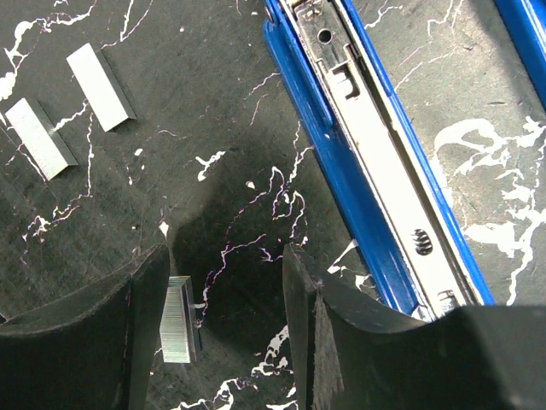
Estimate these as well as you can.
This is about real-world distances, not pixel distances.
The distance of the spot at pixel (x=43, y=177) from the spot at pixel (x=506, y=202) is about 19.2 centimeters.
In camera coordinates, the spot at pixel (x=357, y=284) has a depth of 15.3 centimeters.
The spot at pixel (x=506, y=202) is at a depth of 14.2 centimeters.
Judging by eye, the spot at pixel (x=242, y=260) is 15.6 centimeters from the camera.
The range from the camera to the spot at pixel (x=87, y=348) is 6.7 centimeters.
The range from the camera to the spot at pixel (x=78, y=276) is 16.6 centimeters.
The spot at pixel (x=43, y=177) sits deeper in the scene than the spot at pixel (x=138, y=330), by 6.1 centimeters.
